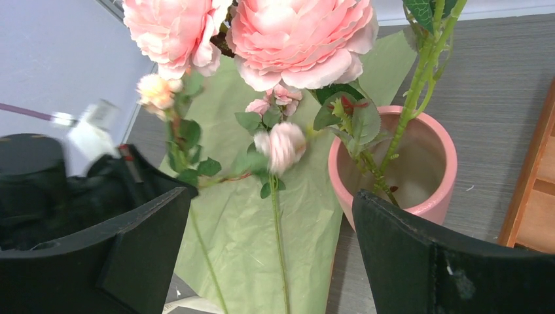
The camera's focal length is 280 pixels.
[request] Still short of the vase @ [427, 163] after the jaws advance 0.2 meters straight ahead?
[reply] no
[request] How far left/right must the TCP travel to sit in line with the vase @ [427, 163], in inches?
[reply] 5.1 inches to the right
